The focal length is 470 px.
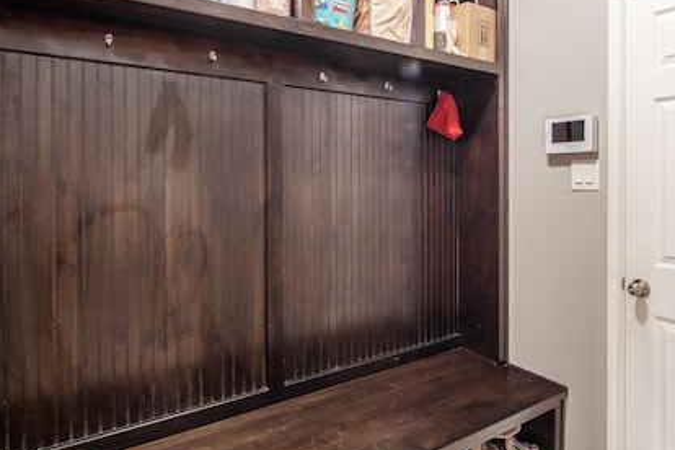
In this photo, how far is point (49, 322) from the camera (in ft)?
5.15

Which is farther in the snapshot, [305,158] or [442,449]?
[305,158]

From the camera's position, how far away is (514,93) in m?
2.06

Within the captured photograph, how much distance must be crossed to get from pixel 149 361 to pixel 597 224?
5.59 ft

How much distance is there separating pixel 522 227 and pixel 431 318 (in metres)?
0.63

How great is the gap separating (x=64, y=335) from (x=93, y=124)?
0.65m

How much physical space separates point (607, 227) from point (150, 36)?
5.78ft

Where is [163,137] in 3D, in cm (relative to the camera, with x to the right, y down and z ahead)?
(-57, -30, 166)

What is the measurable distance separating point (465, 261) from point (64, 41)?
183 cm

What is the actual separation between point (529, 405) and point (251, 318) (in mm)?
1129

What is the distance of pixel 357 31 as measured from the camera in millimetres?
1707

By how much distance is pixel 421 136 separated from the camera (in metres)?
2.19

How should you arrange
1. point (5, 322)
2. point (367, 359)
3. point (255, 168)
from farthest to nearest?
point (367, 359), point (255, 168), point (5, 322)

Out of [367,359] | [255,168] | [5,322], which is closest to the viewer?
[5,322]

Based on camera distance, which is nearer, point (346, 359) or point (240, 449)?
point (240, 449)

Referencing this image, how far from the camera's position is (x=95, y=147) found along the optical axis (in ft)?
5.17

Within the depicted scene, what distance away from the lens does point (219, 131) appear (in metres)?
1.74

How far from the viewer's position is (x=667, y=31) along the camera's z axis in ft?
4.94

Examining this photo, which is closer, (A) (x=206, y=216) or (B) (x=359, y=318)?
(A) (x=206, y=216)

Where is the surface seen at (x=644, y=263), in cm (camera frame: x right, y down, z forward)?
(116, 15, 164)

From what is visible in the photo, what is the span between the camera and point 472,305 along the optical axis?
2.33m

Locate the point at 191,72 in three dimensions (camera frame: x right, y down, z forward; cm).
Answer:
(-48, -52, 166)

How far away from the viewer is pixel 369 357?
7.04 feet
